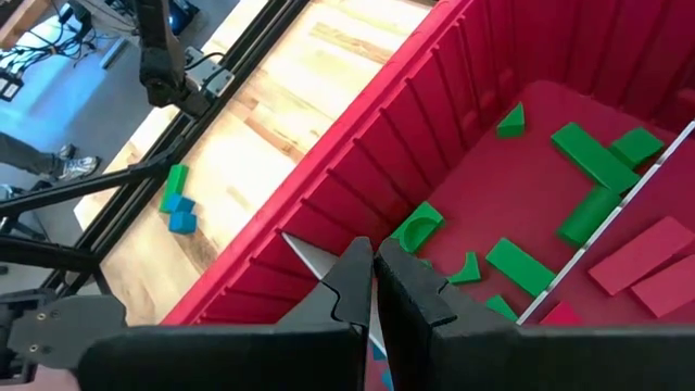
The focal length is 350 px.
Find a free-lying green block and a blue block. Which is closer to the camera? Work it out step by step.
Free-lying green block: at (637, 146), depth ≈ 34.4 cm
Blue block: at (181, 221), depth ≈ 57.6 cm
Comparison: 34.4 < 57.6
Answer: free-lying green block
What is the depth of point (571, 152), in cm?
37.4
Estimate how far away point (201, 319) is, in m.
0.27
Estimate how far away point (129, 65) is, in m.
2.61
